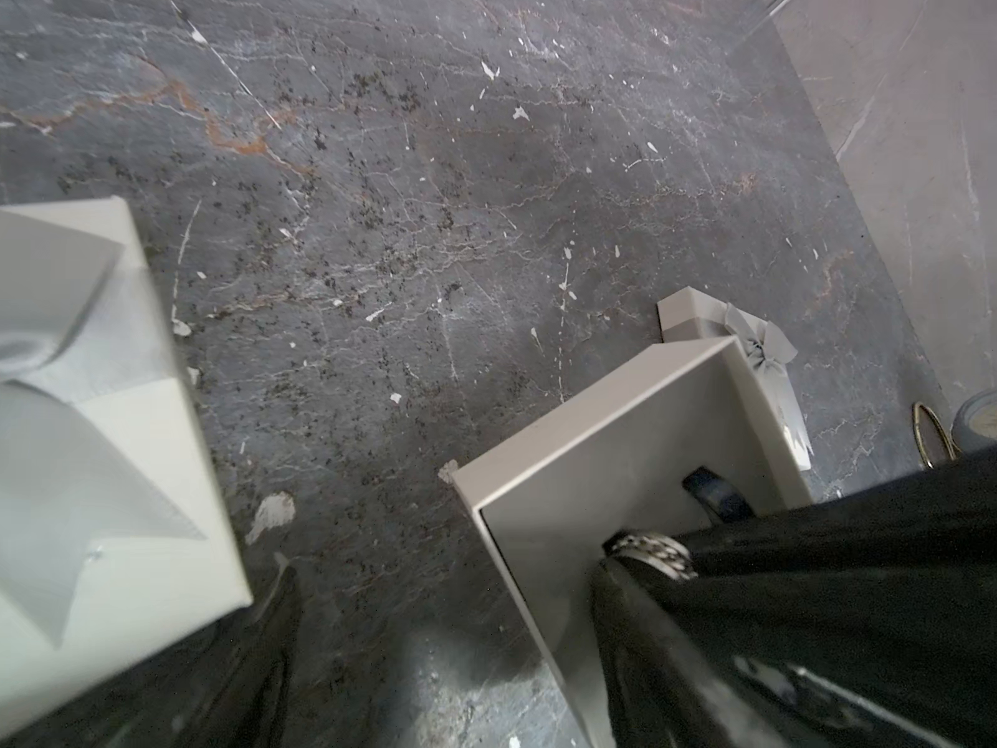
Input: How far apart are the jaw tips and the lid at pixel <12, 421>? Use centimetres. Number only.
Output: 8.3
